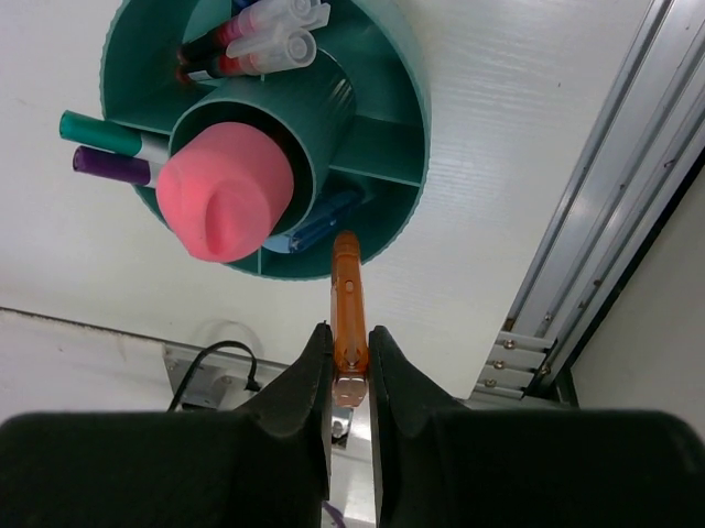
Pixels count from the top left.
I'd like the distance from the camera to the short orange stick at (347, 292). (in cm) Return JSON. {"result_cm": 14.2}
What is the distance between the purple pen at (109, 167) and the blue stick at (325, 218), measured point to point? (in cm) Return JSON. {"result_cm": 10.3}
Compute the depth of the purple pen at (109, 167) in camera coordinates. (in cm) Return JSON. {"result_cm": 19.6}
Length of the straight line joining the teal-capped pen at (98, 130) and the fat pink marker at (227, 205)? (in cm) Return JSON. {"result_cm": 9.3}
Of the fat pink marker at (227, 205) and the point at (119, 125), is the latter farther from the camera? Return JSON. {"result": true}
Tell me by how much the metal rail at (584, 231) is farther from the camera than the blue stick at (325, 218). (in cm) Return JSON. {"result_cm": 9.4}
